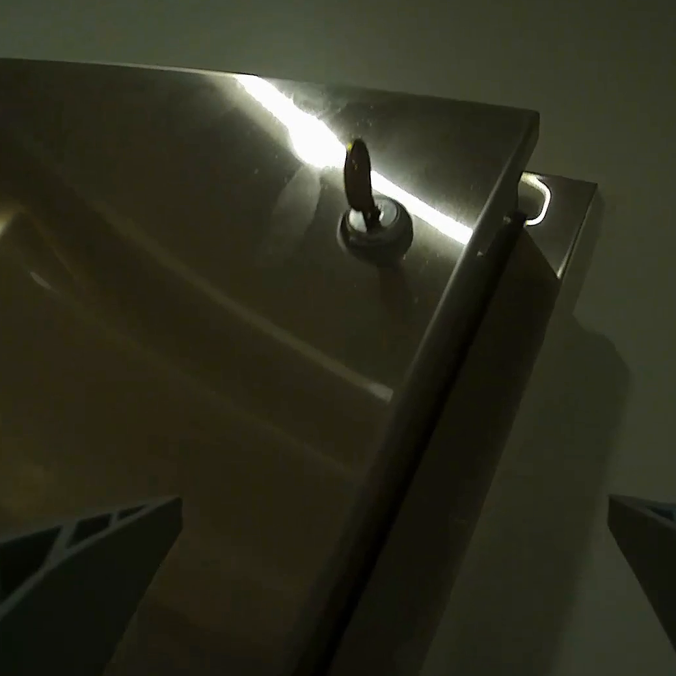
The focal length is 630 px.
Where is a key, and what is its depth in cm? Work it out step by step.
Location: (357, 177)
Edges: (351, 142), (365, 221)
Span in the image = √((365 - 351)² + (221 - 142)²) = 80 px
Actual span ≈ 2.4 cm
Distance = focal length · actual span / span in the image = 630 · 2.4 / 80 = 18.9 cm
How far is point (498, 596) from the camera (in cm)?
18.4
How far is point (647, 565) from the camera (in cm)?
9.7
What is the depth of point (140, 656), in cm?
13.3
